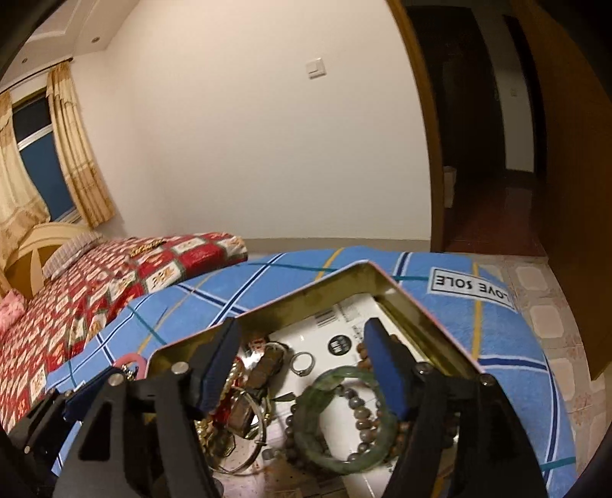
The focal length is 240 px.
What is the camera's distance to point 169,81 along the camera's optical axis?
3.537 ft

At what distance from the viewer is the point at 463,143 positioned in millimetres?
1767

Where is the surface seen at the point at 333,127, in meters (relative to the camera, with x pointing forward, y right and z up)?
(0.970, 0.166, 0.636)

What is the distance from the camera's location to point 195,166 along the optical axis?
146.2 centimetres

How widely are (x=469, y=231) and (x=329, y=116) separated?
1.120 m

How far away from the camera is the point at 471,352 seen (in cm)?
11.8

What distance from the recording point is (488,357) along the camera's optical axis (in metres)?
0.109

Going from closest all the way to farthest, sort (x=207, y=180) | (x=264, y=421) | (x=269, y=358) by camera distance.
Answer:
1. (x=264, y=421)
2. (x=269, y=358)
3. (x=207, y=180)

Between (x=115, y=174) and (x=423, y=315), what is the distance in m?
2.483

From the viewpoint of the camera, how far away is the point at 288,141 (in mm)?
1105

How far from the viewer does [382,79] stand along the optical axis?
2.405 ft

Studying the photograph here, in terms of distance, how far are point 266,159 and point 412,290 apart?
1.233 metres

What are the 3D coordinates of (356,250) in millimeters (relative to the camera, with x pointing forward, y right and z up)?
(259, 65, 13)

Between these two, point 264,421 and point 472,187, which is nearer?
point 264,421

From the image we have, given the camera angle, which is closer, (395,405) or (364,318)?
(395,405)

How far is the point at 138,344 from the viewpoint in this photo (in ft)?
0.746

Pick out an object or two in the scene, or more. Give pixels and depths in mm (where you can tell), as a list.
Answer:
- open pink tin [428,326]: 113 mm
- tiled floor [555,345]
- green jade bangle [344,418]
- ring [302,362]

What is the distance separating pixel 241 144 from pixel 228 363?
1380 millimetres
